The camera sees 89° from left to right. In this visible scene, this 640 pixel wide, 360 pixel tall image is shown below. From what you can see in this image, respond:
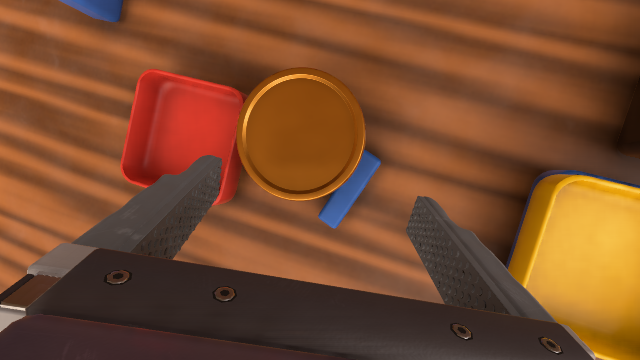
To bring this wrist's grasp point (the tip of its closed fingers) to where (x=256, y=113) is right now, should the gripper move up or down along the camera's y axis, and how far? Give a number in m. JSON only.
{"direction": "up", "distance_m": 0.055}

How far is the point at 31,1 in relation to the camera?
0.325 meters

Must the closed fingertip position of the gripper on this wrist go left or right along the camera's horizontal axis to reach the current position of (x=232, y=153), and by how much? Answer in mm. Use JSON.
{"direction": "left", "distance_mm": 68}

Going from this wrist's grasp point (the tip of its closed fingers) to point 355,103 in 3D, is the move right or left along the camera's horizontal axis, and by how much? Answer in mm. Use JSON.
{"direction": "right", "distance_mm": 24}

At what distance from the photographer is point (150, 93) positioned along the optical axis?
11.23 inches

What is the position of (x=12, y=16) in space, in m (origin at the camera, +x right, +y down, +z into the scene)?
(-0.313, -0.166, 0.331)

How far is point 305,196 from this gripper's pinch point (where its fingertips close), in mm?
35

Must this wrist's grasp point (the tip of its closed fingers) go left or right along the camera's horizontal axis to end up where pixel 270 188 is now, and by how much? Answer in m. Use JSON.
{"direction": "left", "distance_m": 0.033}

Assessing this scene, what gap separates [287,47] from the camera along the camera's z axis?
0.275 metres

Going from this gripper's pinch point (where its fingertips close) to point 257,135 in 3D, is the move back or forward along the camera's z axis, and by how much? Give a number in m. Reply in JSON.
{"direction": "forward", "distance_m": 0.041}

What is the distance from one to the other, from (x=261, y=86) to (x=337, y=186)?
8.6 centimetres

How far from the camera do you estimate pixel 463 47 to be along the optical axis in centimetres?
24.8

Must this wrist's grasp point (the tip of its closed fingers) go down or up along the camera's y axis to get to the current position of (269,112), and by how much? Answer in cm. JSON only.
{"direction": "up", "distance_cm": 5.6}

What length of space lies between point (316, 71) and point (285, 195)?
8.5 centimetres

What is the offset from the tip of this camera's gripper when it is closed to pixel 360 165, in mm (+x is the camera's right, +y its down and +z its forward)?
(32, -20, 65)

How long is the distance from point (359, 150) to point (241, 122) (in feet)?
0.277

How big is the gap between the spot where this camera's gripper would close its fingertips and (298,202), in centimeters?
9.5

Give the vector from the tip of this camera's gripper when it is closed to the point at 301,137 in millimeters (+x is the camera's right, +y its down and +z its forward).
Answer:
(-11, -38, 35)

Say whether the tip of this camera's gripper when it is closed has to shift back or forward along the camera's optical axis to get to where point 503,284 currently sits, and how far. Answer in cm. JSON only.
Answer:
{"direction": "back", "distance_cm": 7.4}

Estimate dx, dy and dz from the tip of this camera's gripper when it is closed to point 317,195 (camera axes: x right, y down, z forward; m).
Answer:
(-0.001, 0.001, 0.032)
